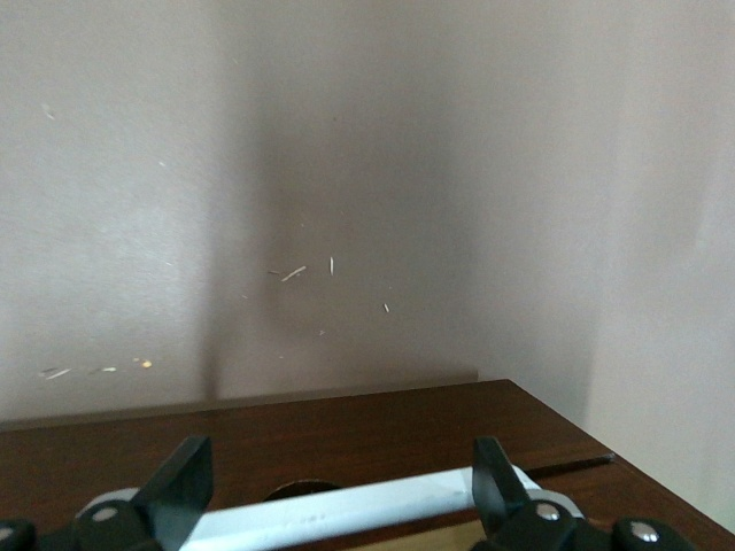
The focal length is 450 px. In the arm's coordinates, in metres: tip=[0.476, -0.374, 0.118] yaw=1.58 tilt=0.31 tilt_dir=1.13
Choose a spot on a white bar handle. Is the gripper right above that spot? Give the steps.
White bar handle: pixel (334, 512)
Spot straight below the gripper: (299, 337)
Error right in the picture ≈ -0.008 m (measured in the arm's xy plane; from this camera angle, the point appears right of the landing spot)
Error up in the picture ≈ -0.007 m
Picture right, in the arm's axes = (cos(yaw), sin(yaw)) = (cos(1.58), sin(1.58)) = (-0.009, 1.000)
Picture up, in the arm's axes = (-sin(yaw), cos(yaw)) = (-1.000, -0.009)
Move = error right × picture right + error up × picture up = -0.008 × (-0.009, 1.000) + (-0.007) × (-1.000, -0.009) = (0.007, -0.008) m
New position = tip + move = (0.476, -0.374) + (0.007, -0.008) = (0.483, -0.382) m
Length of the move = √(0.007² + (-0.008)²) = 0.011 m
Lined up (within 0.02 m)? 0.011 < 0.02, so yes
